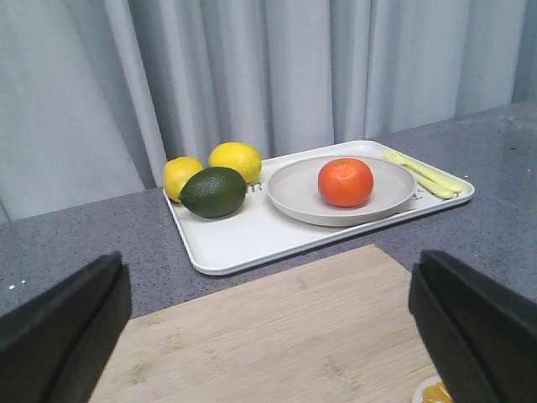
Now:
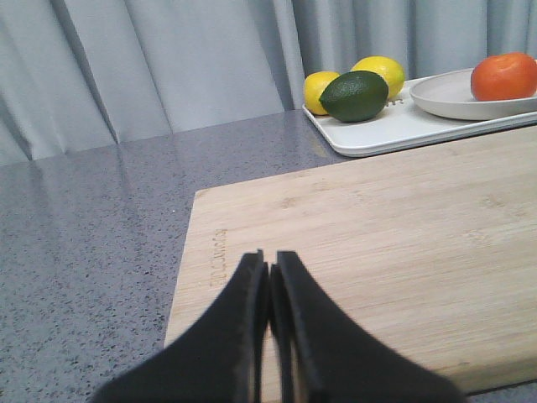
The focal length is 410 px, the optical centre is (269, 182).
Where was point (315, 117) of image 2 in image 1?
[177, 206]
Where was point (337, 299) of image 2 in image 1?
out of view
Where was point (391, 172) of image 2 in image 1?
[246, 316]
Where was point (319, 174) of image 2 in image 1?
[174, 318]
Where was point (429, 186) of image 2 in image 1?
[279, 342]
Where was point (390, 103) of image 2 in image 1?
[250, 189]
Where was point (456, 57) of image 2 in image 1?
[309, 133]
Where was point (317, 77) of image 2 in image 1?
[177, 165]
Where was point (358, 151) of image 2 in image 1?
[217, 272]
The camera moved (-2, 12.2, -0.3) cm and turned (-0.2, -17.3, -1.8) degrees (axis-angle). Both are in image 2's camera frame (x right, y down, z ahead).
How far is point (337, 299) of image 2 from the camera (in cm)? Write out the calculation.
Same point in image 1: out of view, so can't triangulate
Depth: about 21.3 cm
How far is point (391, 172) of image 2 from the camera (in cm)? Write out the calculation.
Same point in image 1: (246, 316)
Lens distortion: small
Corrected for the turn = (246, 316) rotated by (0.2, 17.3, 1.8) degrees = (367, 319)
Parallax in y = 319 - 172 = 147 px
Pixels from centre = 319 - 182 = 137 px
Depth = (focal length * move down - pixels from centre * move ahead) / parallax = (410 * 12.2 - 137 * (-0.3)) / 147 = (5002 - (-41.1)) / 147 = 5043.1 / 147 = 34.3 cm
